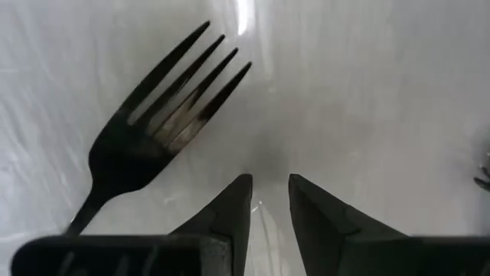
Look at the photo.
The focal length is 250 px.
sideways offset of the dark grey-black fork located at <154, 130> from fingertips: 0.042 metres to the left
